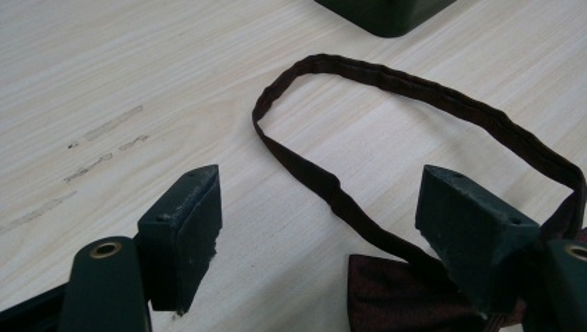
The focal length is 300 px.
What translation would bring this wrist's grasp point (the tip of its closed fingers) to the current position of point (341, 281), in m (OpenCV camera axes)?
(0.011, 0.045, 0.020)

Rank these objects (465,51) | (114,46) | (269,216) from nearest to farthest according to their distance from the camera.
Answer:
(269,216), (465,51), (114,46)

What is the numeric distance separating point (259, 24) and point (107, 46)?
0.12 metres

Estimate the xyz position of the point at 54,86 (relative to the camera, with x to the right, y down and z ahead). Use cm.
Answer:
(-17.3, -5.8, 21.6)

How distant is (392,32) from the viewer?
214mm

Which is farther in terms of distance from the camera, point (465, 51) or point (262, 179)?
point (465, 51)

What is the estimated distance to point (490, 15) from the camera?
0.744 feet

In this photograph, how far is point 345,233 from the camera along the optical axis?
144 millimetres

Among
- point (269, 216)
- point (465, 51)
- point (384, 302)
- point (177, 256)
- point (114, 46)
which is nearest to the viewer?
point (177, 256)

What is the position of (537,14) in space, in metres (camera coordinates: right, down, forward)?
(0.185, -0.113, 0.224)

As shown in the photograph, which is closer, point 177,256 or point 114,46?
point 177,256

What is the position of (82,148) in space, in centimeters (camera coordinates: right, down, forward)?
(-12.9, -1.0, 18.3)

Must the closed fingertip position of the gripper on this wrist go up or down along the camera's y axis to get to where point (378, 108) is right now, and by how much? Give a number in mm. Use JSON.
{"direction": "up", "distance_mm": 42}

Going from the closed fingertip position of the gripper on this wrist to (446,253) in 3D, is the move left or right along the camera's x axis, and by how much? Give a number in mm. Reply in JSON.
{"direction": "right", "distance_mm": 33}

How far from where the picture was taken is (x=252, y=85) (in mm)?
203

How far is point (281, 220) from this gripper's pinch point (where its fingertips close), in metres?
0.05

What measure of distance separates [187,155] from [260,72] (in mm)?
78

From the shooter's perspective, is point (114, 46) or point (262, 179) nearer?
point (262, 179)

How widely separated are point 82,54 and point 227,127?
150 mm

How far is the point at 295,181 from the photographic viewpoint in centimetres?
16.1

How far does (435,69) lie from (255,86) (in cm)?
12.1

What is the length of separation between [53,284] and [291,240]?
0.376ft

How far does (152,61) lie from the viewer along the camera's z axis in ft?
0.73

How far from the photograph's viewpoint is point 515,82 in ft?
0.62

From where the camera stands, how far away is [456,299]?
0.10 meters

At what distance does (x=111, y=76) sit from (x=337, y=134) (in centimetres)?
17.0

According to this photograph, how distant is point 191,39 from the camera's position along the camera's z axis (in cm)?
23.4
